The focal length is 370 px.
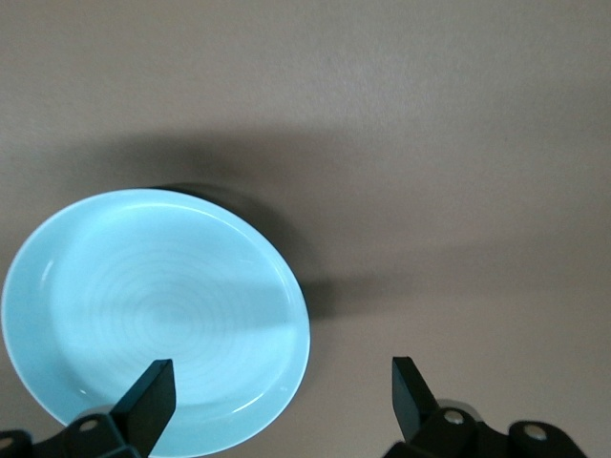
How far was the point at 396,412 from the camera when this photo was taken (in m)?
0.142

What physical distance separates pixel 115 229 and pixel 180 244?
4.1 cm

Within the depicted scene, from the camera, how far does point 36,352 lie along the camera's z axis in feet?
0.785

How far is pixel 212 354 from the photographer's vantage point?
0.255 m

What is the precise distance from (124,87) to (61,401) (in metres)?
0.208

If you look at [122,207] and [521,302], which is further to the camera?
[521,302]

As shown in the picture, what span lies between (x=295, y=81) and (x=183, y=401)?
0.230m

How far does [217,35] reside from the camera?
7.98 inches

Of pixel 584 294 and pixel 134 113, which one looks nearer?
pixel 134 113

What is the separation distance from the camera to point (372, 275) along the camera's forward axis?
0.799ft

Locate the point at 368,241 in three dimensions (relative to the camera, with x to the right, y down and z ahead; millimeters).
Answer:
(39, 7, 237)

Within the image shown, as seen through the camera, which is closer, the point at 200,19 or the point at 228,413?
the point at 200,19

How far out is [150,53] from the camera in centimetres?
20.4

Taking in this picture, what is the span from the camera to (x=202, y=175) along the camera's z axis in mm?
224

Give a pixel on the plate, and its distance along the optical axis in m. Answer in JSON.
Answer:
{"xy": [152, 309], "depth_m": 0.245}

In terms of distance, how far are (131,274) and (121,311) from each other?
1.12 inches

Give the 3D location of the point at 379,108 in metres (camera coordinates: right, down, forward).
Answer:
(0.042, -0.071, 0.215)

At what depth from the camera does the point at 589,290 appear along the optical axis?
9.85 inches
